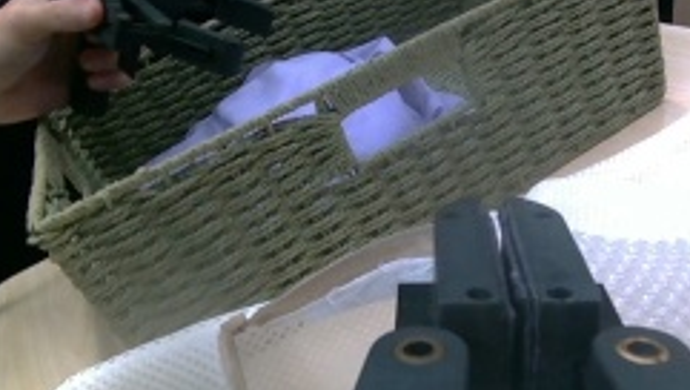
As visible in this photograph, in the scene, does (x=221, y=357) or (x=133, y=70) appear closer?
(x=221, y=357)

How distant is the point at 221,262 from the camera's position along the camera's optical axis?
33.7 cm

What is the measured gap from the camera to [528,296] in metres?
0.078

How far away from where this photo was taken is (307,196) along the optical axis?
1.122ft

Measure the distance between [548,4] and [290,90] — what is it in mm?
172

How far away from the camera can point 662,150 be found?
35.2 cm

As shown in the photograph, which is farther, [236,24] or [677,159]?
[236,24]

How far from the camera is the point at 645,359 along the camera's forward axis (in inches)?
2.53

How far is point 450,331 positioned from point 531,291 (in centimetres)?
1.2

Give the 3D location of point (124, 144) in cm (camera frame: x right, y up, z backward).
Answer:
(-17.8, 4.1, -54.4)

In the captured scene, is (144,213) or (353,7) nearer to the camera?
(144,213)

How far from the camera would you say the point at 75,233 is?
30.7cm

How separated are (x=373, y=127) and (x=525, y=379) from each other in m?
0.325

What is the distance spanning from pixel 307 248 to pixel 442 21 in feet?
1.152

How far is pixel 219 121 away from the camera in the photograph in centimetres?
44.4

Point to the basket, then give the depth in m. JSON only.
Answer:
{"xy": [405, 156], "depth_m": 0.353}

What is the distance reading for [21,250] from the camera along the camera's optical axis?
1.064 metres

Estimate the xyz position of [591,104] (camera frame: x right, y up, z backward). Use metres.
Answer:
(0.159, 0.059, -0.386)
